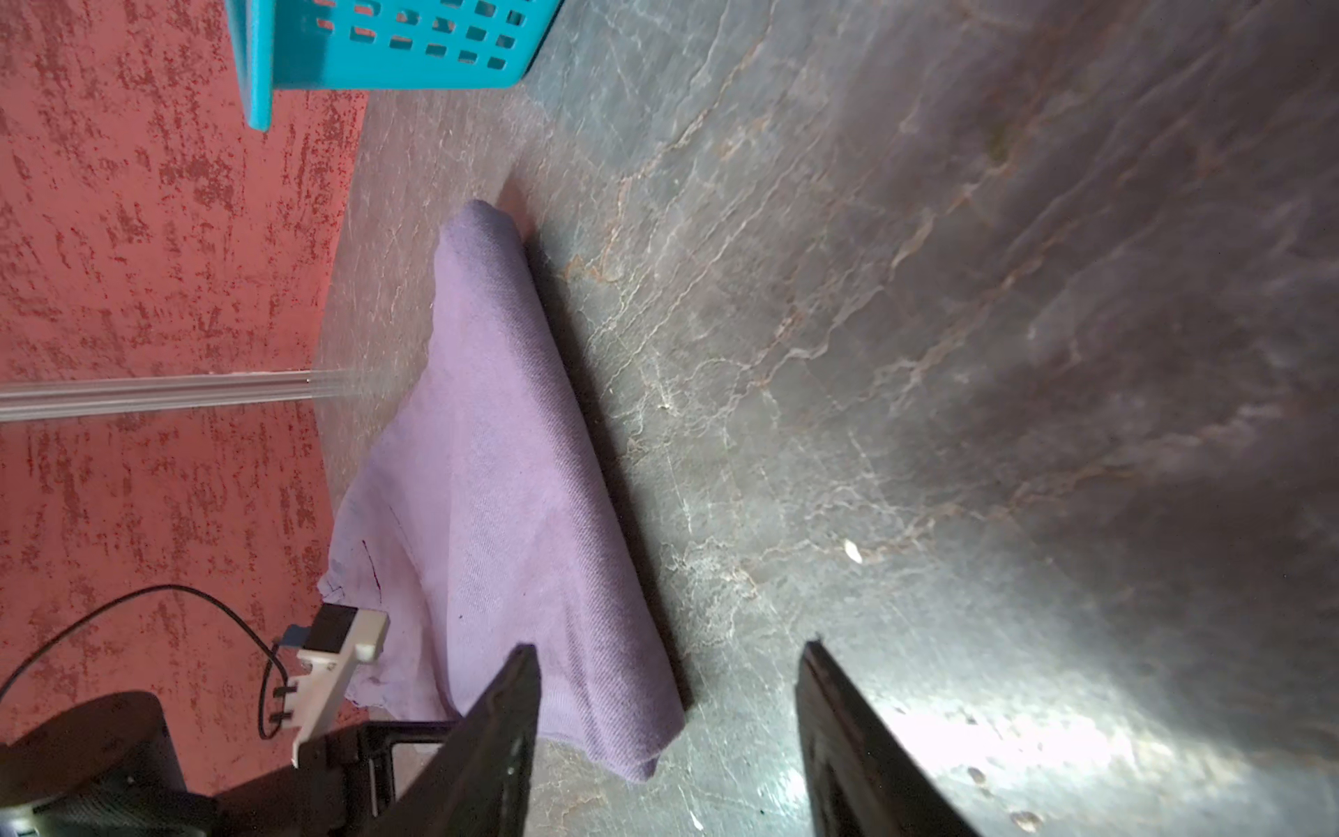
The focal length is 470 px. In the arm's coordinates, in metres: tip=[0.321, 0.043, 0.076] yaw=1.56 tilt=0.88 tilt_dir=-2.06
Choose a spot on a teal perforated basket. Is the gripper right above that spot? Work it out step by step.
Teal perforated basket: pixel (304, 44)
Going straight down, the gripper lands at: (829, 577)
Gap right in the picture ≈ -0.145 m
Gap up in the picture ≈ 0.160 m
Picture right, in the arm's axes = (cos(yaw), sin(yaw)) = (cos(1.56), sin(1.56)) = (0.011, 1.000)
Picture up, in the arm's axes = (-sin(yaw), cos(yaw)) = (-1.000, 0.011)
Move = gap right × picture right + gap up × picture up = -0.145 × (0.011, 1.000) + 0.160 × (-1.000, 0.011) = (-0.162, -0.143) m
Goal = tip + move = (0.321, 0.043) + (-0.162, -0.143) = (0.159, -0.100) m
Distance to move = √((-0.162)² + (-0.143)²) = 0.216 m
Lined up (within 0.02 m)? 0.216 ≥ 0.02, so no
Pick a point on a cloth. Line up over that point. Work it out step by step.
Cloth: pixel (476, 545)
Going straight down, the gripper lands at: (829, 577)
Gap right in the picture ≈ -0.201 m
Gap up in the picture ≈ -0.039 m (measured in the arm's xy plane; from this camera angle, the point appears above the landing spot)
Picture right, in the arm's axes = (cos(yaw), sin(yaw)) = (cos(1.56), sin(1.56)) = (0.011, 1.000)
Picture up, in the arm's axes = (-sin(yaw), cos(yaw)) = (-1.000, 0.011)
Move = gap right × picture right + gap up × picture up = -0.201 × (0.011, 1.000) + (-0.039) × (-1.000, 0.011) = (0.037, -0.201) m
Goal = tip + move = (0.321, 0.043) + (0.037, -0.201) = (0.358, -0.158) m
Distance to move = √(0.037² + (-0.201)²) = 0.204 m
Lined up before the move (within 0.02 m)? 0.204 ≥ 0.02, so no
